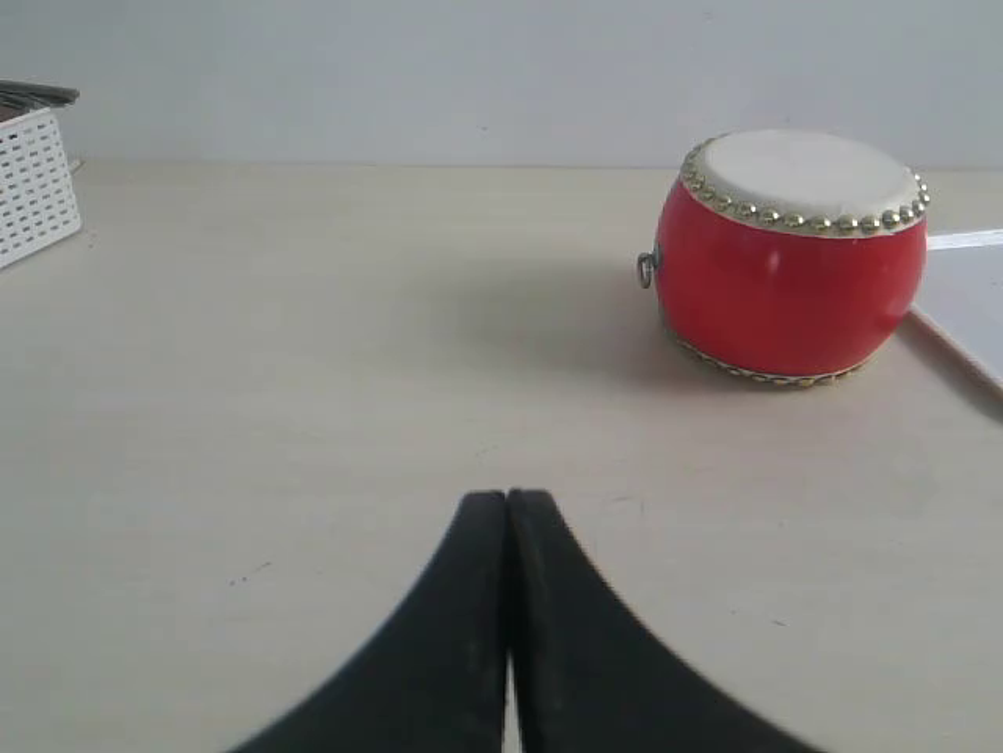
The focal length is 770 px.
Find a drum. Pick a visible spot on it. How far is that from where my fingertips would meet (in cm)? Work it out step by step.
Where the fingertips would meet: pixel (508, 547), depth ≈ 12.0 cm
Drum: pixel (787, 258), depth ≈ 36.9 cm
Ahead = object depth - fingertip depth = 36.9 - 12.0 = 24.9 cm
Right of the fingertips ≈ 13.6 cm
Down from the fingertips ≈ -7.2 cm
Straight-line distance = sqrt(ahead^2 + right^2 + down^2) = sqrt(24.9^2 + 13.6^2 + (-7.2)^2) = 29.3 cm
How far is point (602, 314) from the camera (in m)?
0.48
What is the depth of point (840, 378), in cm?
42.6
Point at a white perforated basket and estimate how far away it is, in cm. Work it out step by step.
Location: (33, 181)
Edges: (40, 110), (40, 248)
Span in the image = 248 - 110 = 138 px
Real span ≈ 9.3 cm
Distance = focal length * real span / span in the image = 770 * 9.3 / 138 = 51.9 cm
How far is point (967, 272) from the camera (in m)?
0.52
